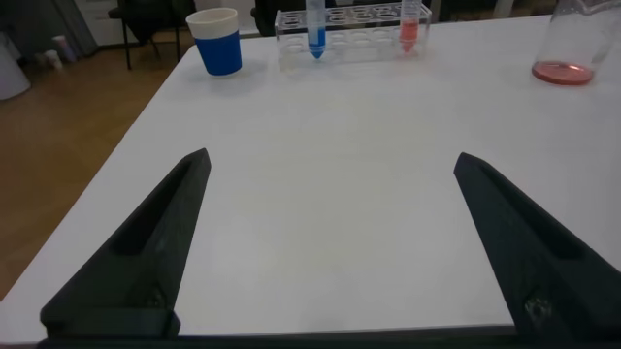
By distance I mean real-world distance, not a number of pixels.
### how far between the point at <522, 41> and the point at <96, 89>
253.3 centimetres

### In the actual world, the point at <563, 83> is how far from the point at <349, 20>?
31.3 centimetres

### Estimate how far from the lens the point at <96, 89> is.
221.3 centimetres

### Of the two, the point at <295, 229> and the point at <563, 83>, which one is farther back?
The point at <563, 83>

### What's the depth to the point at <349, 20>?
50.2 centimetres

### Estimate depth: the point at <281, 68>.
51.0 centimetres

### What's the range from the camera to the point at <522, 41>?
53.2 centimetres

